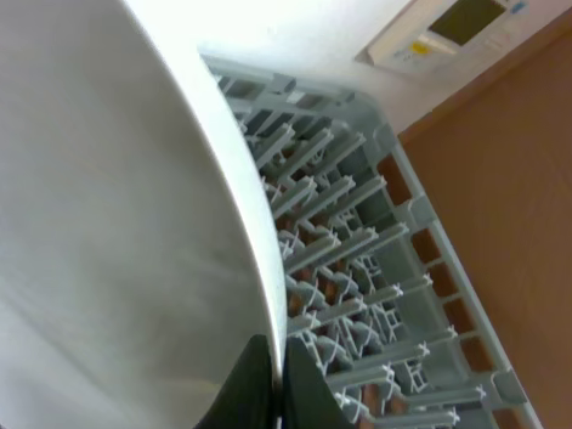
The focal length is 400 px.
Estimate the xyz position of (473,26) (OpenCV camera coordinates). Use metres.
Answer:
(0.216, -0.217, 0.457)

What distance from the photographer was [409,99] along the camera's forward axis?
57.5cm

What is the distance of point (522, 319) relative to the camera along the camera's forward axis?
0.541 metres

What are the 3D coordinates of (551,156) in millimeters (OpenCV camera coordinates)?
(351, -77, 528)

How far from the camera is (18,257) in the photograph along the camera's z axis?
0.153m

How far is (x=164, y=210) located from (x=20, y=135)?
0.194 ft

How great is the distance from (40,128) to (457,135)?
60.5cm

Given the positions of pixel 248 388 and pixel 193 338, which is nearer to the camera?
pixel 248 388

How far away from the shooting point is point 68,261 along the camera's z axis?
0.490 ft

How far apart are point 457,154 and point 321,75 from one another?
0.935ft

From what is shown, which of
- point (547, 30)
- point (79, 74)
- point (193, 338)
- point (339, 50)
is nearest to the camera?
point (79, 74)

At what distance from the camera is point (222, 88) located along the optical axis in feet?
1.151

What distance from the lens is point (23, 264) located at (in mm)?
154

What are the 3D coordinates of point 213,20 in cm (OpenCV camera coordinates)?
(-6.1, -16.2, 32.4)

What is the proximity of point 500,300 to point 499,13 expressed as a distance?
0.371 metres

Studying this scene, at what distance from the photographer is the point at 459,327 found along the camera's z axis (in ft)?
1.419

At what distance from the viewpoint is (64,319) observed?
0.156 m

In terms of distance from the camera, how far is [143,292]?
0.458 feet

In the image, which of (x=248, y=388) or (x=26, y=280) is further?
(x=26, y=280)

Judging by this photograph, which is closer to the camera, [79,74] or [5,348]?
[79,74]

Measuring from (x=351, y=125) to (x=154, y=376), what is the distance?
39.8cm

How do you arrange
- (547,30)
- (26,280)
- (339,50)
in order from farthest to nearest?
(547,30) → (339,50) → (26,280)

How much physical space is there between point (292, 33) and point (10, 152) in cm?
29.9
